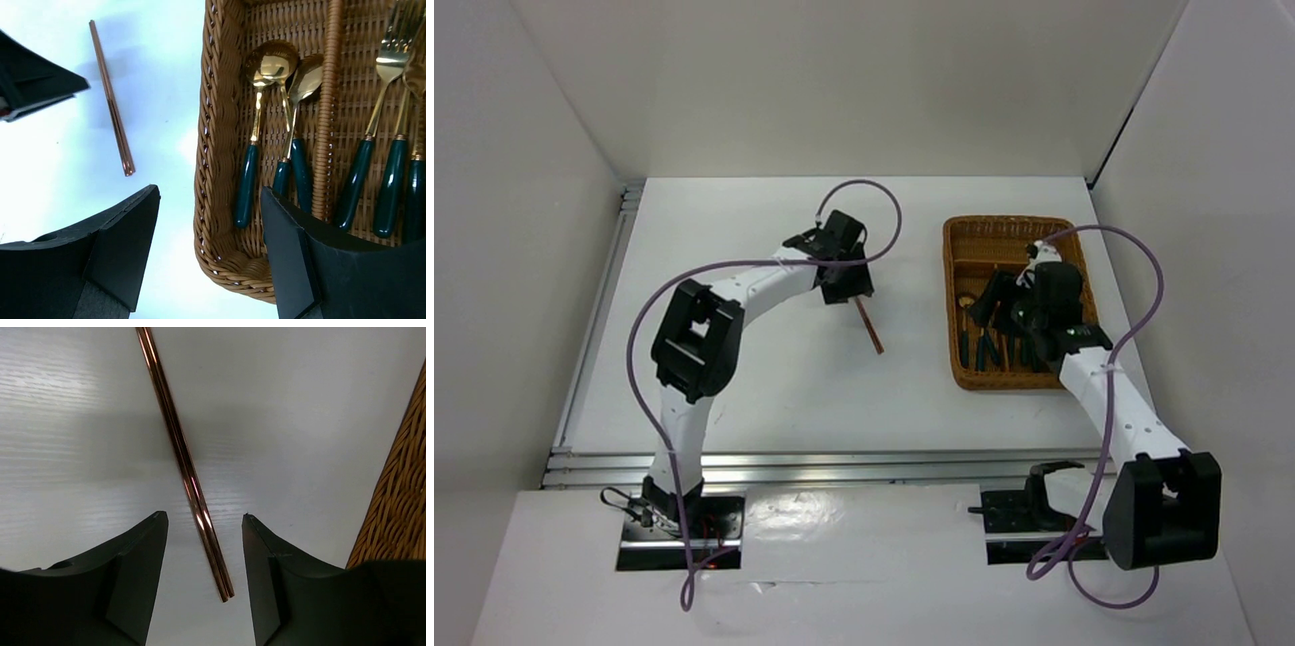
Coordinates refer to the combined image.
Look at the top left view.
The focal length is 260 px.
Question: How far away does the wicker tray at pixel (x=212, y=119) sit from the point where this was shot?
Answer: 22.7 cm.

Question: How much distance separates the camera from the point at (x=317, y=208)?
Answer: 18.9 cm.

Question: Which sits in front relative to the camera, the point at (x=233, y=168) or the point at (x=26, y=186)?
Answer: The point at (x=233, y=168).

